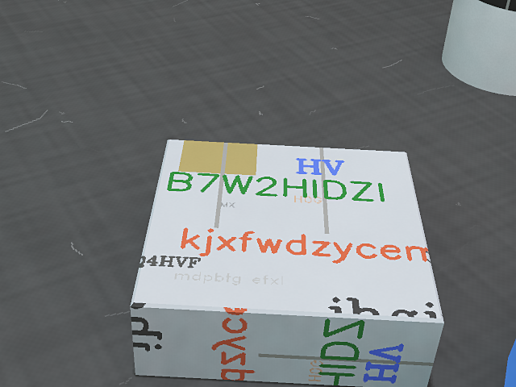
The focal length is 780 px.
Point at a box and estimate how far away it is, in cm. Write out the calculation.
Location: (285, 268)
Opposite edges: (141, 256), (432, 271)
Span in the image = sqrt((432 - 141)^2 + (271 - 256)^2) = 291 px
Real span ≈ 8.1 cm
Depth = focal length * real span / span in the image = 780 * 8.1 / 291 = 21.7 cm
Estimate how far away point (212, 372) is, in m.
0.22
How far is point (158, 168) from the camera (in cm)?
30.0
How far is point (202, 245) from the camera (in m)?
0.22
